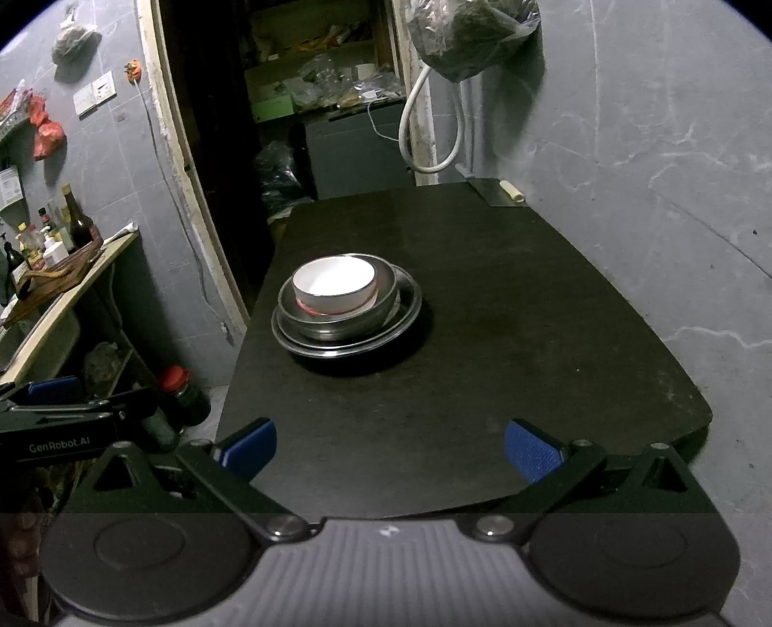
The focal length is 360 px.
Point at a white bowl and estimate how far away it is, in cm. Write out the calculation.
Position in the image: (338, 284)
Endpoints: (294, 291), (375, 279)
Size in pixels = sqrt((375 - 294)**2 + (291 - 279)**2) = 82 px
True size ~ 7.7 cm
Depth = focal length * true size / size in pixels = 360 * 7.7 / 82 = 33.8 cm
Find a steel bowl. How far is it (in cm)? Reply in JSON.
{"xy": [357, 323], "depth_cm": 32.1}
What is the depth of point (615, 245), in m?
0.38
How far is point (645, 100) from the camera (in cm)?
24.0
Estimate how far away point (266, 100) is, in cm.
161.6
